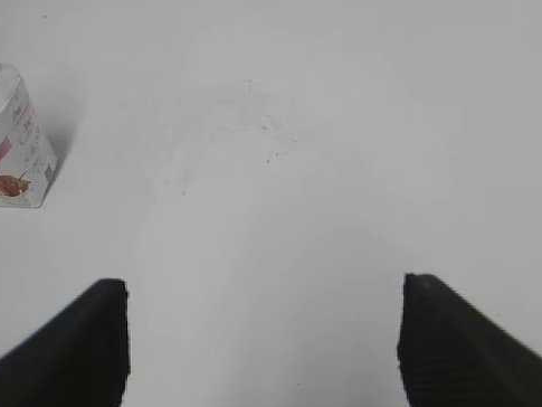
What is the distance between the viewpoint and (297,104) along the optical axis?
49.4cm

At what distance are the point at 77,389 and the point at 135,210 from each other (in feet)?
1.107

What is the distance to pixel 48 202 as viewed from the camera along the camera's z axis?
423 millimetres

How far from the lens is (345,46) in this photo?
1.784 ft

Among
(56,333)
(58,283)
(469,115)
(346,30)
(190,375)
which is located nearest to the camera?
(56,333)

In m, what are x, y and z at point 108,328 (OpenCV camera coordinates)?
(-0.031, 0.024, 0.105)

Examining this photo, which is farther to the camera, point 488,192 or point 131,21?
point 131,21

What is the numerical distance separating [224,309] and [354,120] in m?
0.211

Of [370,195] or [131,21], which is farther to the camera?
[131,21]

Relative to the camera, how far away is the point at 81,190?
43.0 cm

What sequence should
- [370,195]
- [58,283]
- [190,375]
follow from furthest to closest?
[370,195]
[58,283]
[190,375]

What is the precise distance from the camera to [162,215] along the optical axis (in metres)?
0.418

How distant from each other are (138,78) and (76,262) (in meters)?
0.197

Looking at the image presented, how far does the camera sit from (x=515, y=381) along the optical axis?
0.078 meters

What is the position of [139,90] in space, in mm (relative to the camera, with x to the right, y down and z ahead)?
(-120, -103, 500)

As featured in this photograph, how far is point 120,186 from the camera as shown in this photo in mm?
434

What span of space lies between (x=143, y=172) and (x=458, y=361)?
37.9cm

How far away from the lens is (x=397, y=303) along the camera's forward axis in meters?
0.378

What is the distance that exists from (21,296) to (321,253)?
0.209 meters

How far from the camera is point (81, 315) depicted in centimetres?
9.8

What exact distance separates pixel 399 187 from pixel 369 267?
0.081 m

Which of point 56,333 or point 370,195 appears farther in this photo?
point 370,195

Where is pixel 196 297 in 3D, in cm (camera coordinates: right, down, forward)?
(-5.1, 6.5, 37.8)
